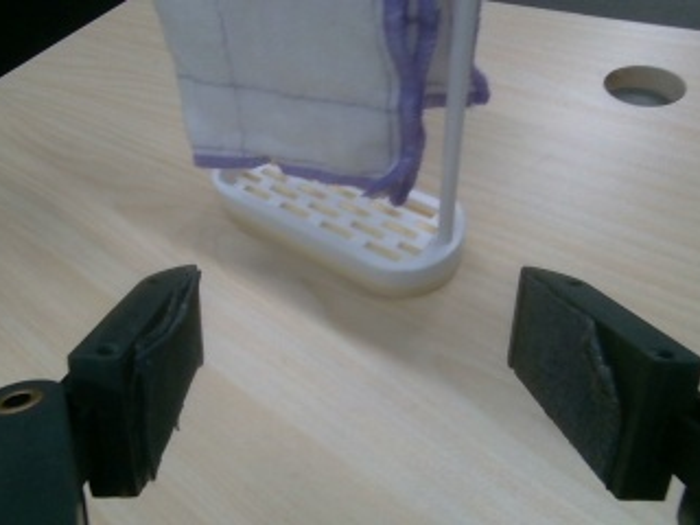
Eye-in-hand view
Q1. Which of the rack seen at (342, 224) and the spot at pixel (642, 335) is at the front, depth-wise?
A1. spot at pixel (642, 335)

Q2. i need the depth for the spot at pixel (615, 287)
In centimeters, please.
A2. 25.2

Q3. How much more distant than the spot at pixel (272, 213) is the spot at pixel (156, 77)? In centimeters, please.
A3. 15.3

